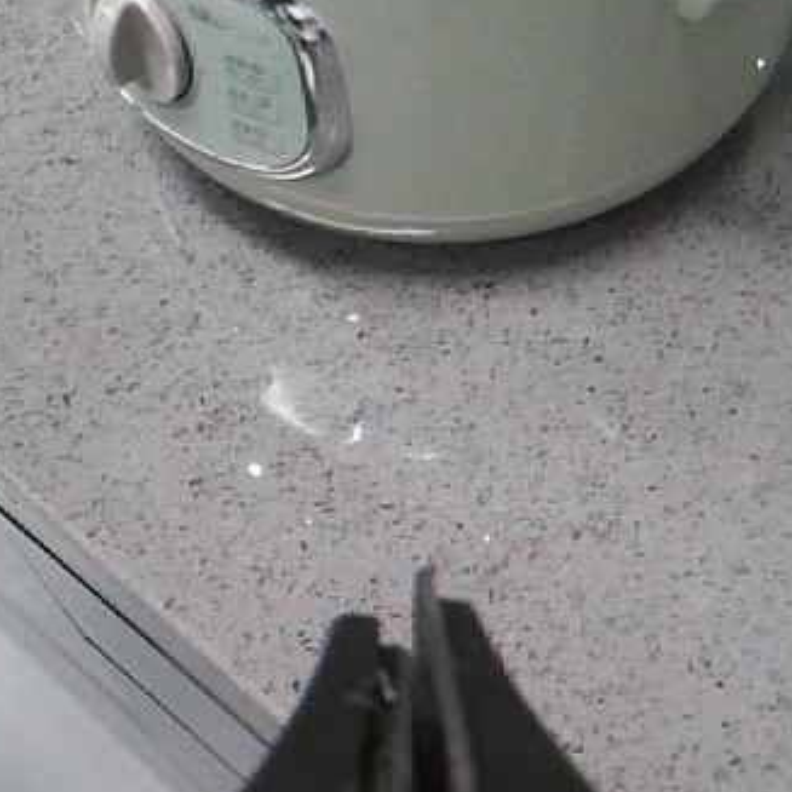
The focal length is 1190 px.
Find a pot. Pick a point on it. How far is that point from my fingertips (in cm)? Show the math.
Where the fingertips would meet: pixel (415, 703), depth ≈ 11.7 cm
Pot: pixel (383, 66), depth ≈ 31.5 cm
Ahead = object depth - fingertip depth = 31.5 - 11.7 = 19.8 cm
Right of the fingertips ≈ -0.3 cm
Down from the fingertips ≈ -11.4 cm
Straight-line distance = √(ahead² + right² + down²) = √(19.8² + (-0.3)² + (-11.4)²) = 22.8 cm
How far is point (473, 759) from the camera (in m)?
0.085
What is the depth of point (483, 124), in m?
0.332
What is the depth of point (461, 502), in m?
0.354
